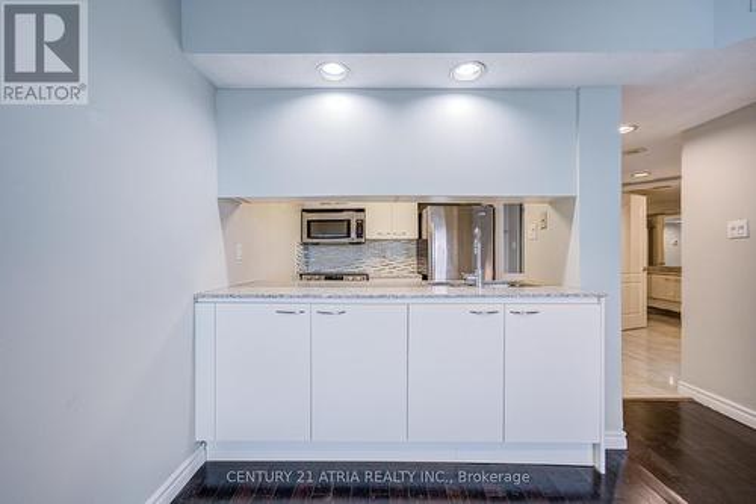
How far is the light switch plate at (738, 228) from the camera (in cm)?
265.2
